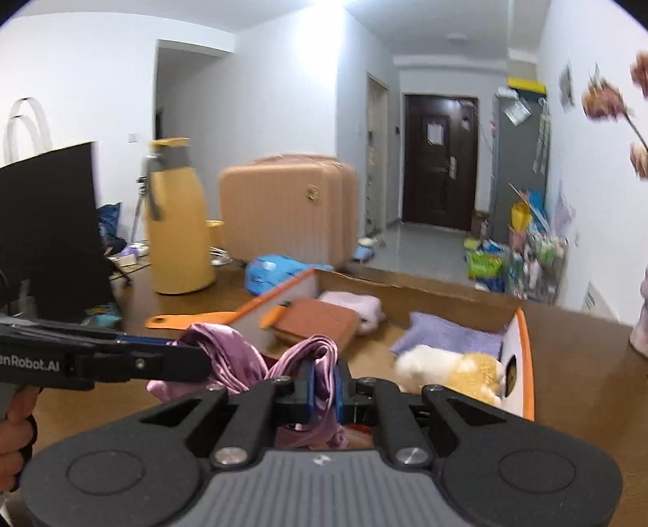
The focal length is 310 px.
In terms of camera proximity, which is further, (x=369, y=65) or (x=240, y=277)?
(x=369, y=65)

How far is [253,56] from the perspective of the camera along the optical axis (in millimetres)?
2803

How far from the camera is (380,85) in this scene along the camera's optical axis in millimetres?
3499

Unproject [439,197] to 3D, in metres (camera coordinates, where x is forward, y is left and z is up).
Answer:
(4.395, -1.752, 1.028)

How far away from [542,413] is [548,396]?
0.038 metres

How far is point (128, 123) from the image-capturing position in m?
2.145

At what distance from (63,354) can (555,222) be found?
8.545 ft

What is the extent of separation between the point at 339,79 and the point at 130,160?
2.056m

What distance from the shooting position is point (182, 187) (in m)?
0.529

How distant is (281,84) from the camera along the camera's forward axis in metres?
2.757

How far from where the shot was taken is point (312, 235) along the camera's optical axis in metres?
0.598

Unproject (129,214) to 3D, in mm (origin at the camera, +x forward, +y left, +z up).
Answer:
(2362, 1751, 486)

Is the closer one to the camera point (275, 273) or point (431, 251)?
point (275, 273)

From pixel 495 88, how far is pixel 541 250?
334.1 cm

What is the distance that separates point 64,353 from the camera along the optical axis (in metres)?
0.135

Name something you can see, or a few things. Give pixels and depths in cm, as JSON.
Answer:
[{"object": "tall yellow thermos jug", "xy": [178, 225], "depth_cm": 53.5}, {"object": "ribbed pink hard-shell suitcase", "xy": [288, 209], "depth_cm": 60.6}, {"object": "grey tall fridge", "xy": [518, 160], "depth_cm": 233.0}]

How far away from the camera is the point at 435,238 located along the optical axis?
12.963 feet

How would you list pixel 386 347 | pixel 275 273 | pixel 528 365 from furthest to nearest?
pixel 275 273
pixel 386 347
pixel 528 365
